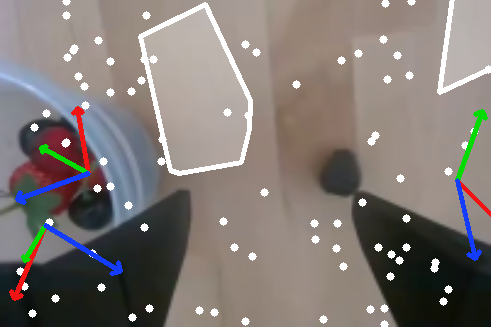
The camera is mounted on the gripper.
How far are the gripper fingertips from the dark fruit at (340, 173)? around 3.3 in
